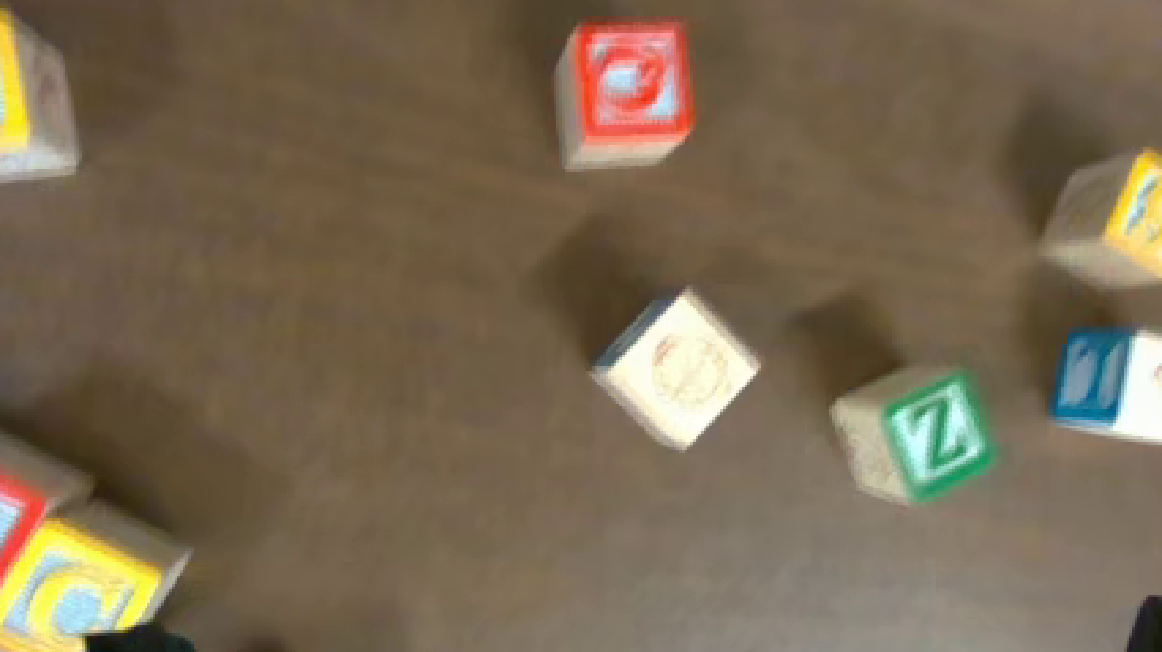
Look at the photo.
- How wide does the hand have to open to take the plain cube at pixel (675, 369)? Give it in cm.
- about 3 centimeters
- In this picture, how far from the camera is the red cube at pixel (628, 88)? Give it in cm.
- about 24 centimeters
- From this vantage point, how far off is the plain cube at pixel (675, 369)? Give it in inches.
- about 9 inches
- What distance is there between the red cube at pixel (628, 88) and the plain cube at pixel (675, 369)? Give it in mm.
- about 76 millimeters
